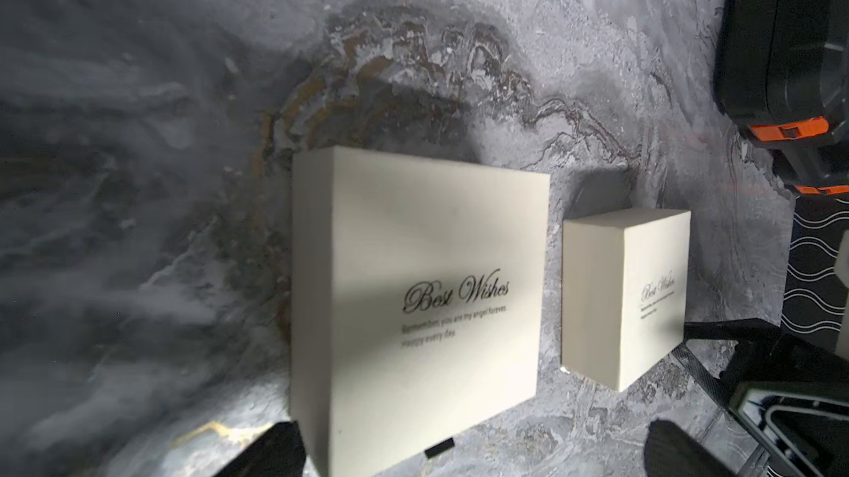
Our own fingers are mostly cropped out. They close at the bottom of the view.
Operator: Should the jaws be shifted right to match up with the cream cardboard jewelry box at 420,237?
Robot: no
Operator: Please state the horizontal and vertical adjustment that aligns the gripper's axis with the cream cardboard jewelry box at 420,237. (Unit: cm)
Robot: left: 1.5 cm and up: 4.3 cm
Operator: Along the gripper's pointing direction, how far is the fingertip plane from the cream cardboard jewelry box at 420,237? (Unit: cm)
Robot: 2.6 cm
